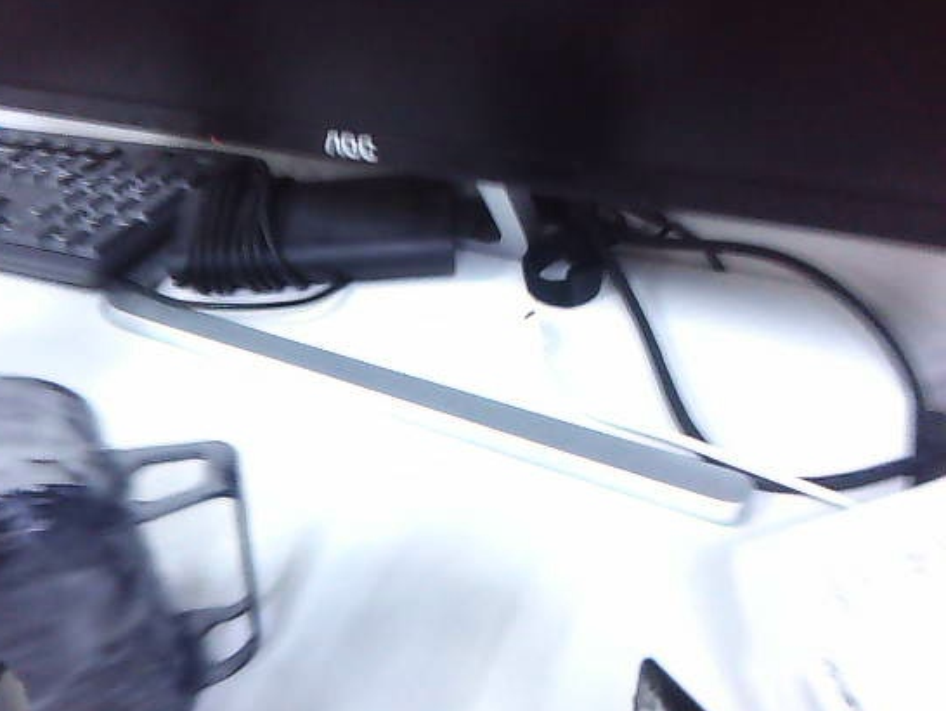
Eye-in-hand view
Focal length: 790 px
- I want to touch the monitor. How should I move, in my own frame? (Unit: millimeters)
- 111 millimeters to the right / 31 millimeters up / 178 millimeters forward.
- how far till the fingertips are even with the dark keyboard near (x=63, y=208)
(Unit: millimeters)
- About 358 millimeters.
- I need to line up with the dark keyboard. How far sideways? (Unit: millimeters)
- 188 millimeters to the left.
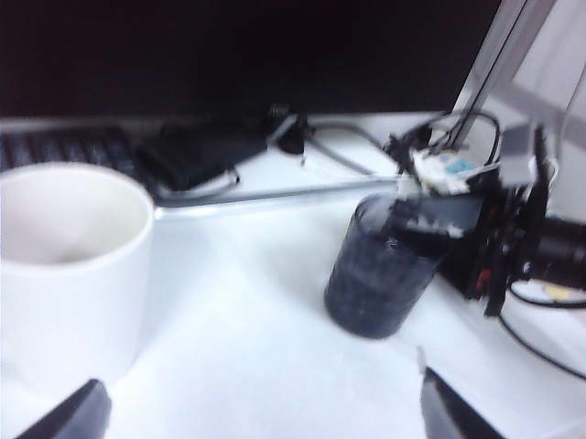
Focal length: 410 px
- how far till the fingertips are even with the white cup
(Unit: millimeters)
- About 153 millimeters.
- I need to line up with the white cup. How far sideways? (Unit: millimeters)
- 128 millimeters to the left.
